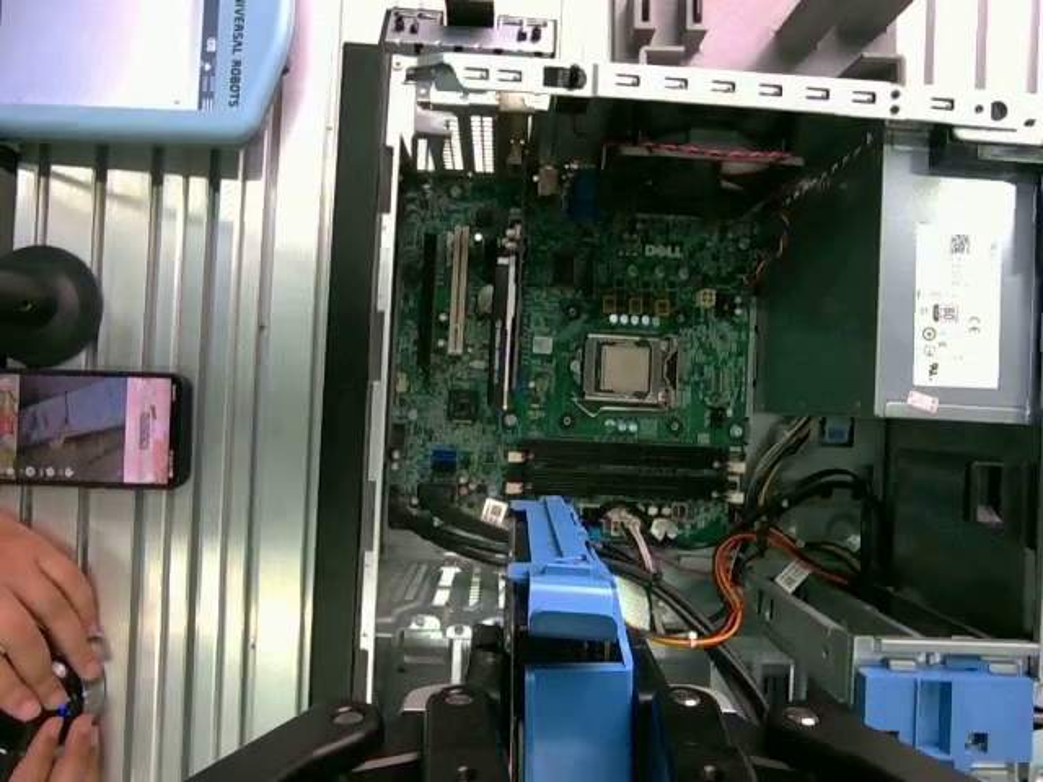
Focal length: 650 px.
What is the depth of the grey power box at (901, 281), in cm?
31.5
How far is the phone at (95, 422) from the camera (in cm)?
44.5
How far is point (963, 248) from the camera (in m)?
0.310
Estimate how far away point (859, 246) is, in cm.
32.8
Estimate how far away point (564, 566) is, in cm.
14.3
